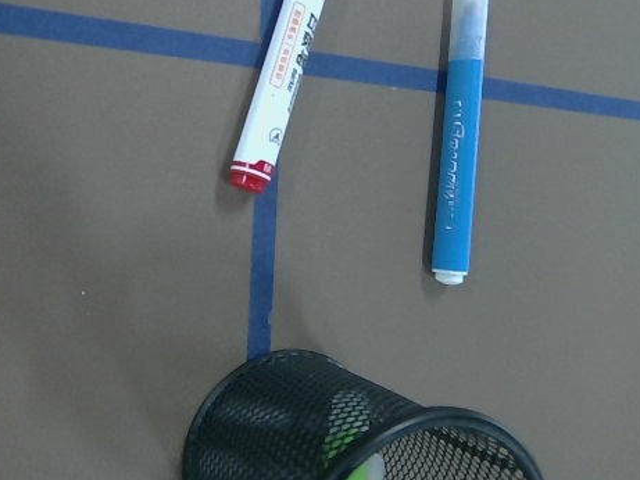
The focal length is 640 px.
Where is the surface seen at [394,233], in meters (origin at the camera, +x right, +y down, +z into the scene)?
(0.032, -0.003, 0.280)

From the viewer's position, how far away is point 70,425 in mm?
224

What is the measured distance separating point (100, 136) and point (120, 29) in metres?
0.04

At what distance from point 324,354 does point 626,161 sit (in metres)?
0.20

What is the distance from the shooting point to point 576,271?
331mm

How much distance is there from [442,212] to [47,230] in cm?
16.1

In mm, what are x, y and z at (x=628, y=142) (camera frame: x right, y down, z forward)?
(161, -51, 342)

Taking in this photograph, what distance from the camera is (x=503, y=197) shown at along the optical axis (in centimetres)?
30.7

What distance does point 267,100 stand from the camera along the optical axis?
0.783 ft

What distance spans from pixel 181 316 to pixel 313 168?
7.9 cm

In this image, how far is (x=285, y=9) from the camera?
0.24 meters

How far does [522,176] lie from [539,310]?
6.6cm

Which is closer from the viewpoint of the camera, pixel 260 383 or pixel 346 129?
pixel 260 383

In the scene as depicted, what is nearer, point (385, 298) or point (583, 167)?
point (385, 298)

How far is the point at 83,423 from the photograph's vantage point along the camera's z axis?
0.23 metres

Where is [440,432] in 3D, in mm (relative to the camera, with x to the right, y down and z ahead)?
(45, 73, 248)

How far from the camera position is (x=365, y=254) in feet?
0.90

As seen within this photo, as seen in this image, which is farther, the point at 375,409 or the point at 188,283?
the point at 188,283

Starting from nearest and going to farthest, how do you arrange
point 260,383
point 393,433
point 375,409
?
point 393,433 < point 375,409 < point 260,383

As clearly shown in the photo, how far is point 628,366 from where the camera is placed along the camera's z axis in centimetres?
35.2

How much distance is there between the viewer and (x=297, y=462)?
0.630 feet

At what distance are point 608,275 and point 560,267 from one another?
1.36 inches

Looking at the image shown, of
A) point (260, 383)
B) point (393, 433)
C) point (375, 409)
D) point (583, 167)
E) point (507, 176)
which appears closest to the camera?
point (393, 433)
